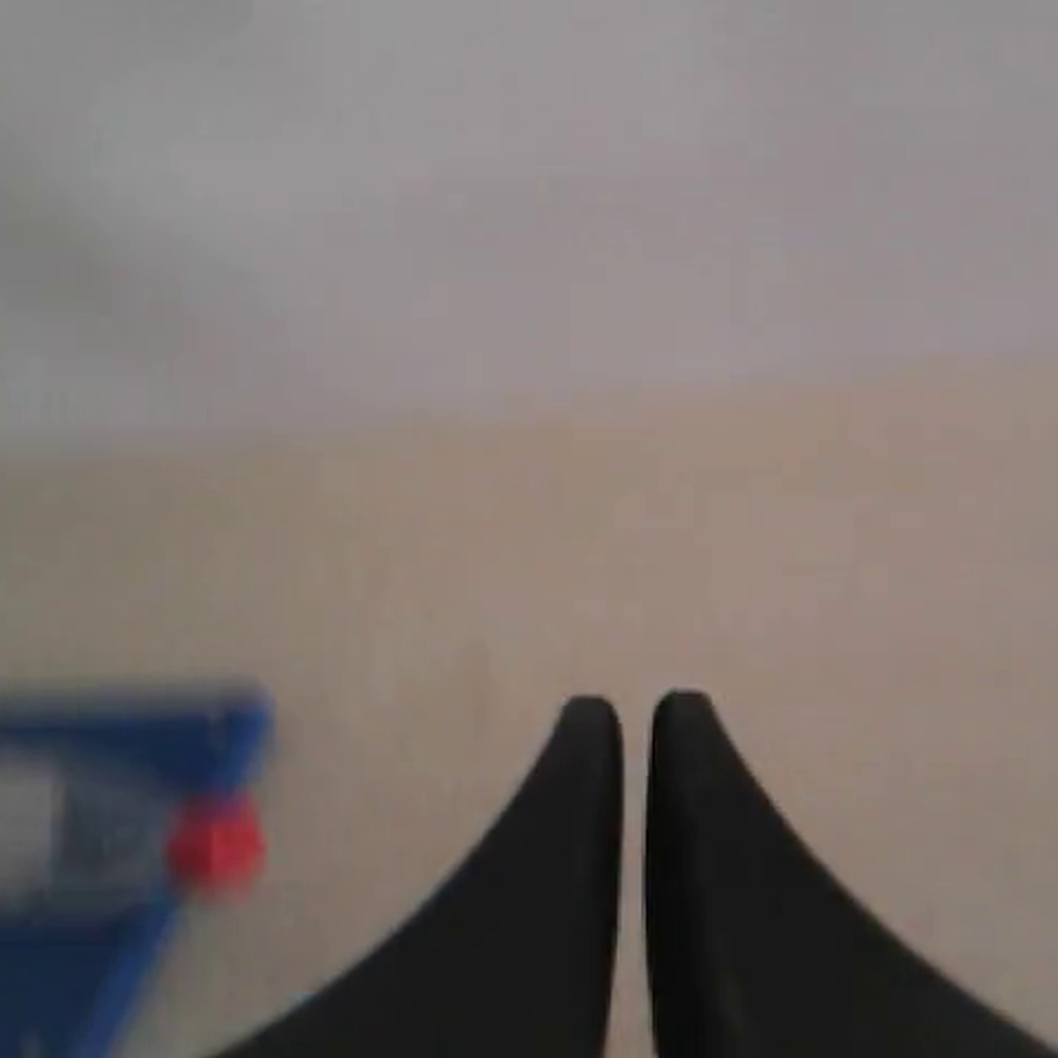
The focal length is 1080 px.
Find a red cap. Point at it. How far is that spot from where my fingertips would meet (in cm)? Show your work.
Where the fingertips would meet: at (633, 772), depth ≈ 12.0 cm
Red cap: at (217, 843), depth ≈ 44.4 cm
Ahead = object depth − fingertip depth = 44.4 − 12.0 = 32.4 cm
Right of the fingertips ≈ -17.0 cm
Down from the fingertips ≈ 11.4 cm
Distance = √(ahead² + right² + down²) = √(32.4² + (-17.0)² + 11.4²) = 38.3 cm
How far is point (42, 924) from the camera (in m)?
0.436
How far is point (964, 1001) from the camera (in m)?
0.066
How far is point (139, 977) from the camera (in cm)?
41.7
